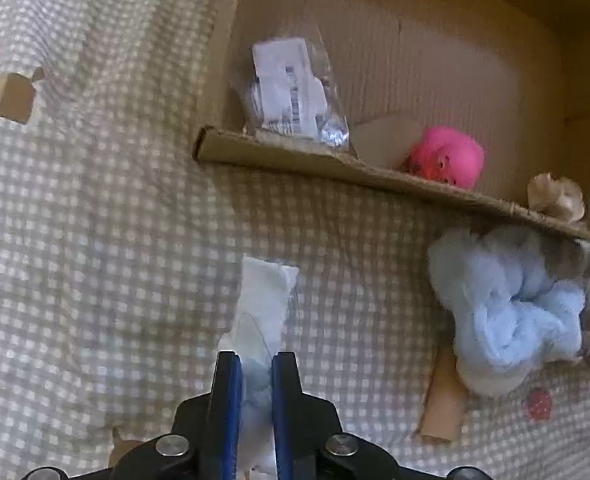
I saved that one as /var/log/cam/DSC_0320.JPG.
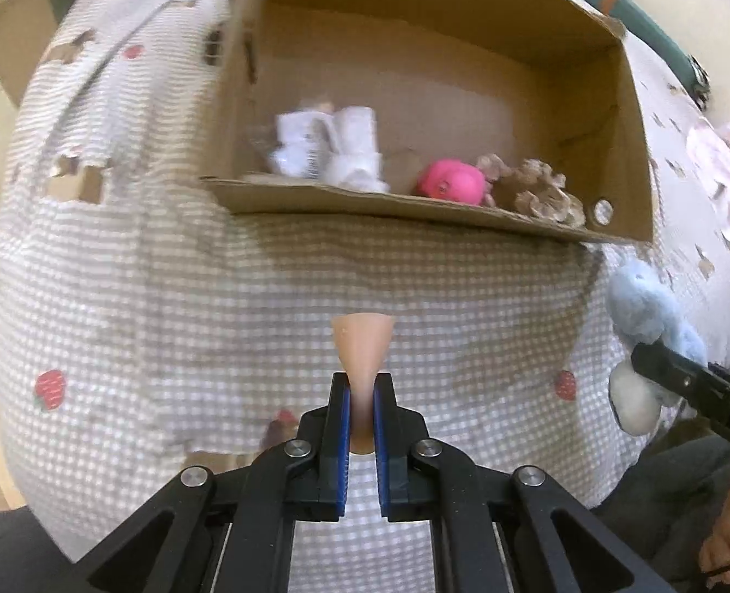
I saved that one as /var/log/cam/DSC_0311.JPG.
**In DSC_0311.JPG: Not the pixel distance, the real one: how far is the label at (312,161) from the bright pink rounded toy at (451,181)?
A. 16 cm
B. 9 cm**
B.

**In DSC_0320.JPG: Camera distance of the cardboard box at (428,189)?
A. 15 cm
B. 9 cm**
A.

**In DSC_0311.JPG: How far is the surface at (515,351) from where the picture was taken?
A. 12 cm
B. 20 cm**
B.

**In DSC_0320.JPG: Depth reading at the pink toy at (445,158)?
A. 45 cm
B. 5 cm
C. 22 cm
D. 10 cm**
C.

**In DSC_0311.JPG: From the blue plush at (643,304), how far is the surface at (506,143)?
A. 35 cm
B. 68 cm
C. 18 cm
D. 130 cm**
C.

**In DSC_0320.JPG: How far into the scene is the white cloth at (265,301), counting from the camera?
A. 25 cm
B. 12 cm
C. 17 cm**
B.

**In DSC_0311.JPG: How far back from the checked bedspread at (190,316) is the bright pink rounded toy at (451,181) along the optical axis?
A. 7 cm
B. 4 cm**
B.

